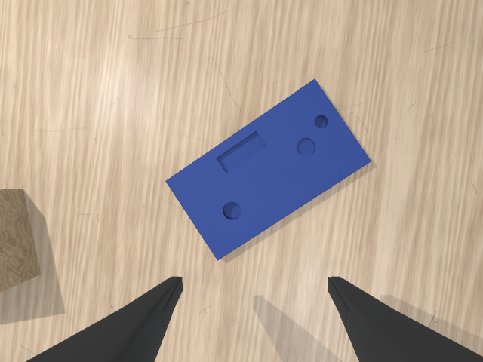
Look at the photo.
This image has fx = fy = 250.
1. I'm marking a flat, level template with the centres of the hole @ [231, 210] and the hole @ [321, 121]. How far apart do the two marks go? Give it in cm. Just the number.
8.9
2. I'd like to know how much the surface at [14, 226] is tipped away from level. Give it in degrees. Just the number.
90
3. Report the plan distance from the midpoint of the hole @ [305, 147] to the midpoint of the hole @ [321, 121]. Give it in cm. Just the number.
2.1
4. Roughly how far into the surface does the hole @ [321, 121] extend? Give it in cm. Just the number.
0.7
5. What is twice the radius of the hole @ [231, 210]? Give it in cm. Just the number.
1.3
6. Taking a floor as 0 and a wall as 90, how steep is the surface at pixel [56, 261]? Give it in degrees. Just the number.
0
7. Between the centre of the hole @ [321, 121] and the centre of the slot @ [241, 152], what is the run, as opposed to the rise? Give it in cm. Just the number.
6.0
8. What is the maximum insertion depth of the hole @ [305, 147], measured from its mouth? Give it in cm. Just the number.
0.3
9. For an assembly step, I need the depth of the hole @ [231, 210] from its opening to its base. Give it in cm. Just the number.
0.7
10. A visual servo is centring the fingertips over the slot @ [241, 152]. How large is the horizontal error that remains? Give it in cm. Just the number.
7.6
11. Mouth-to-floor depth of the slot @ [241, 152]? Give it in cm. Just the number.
0.4
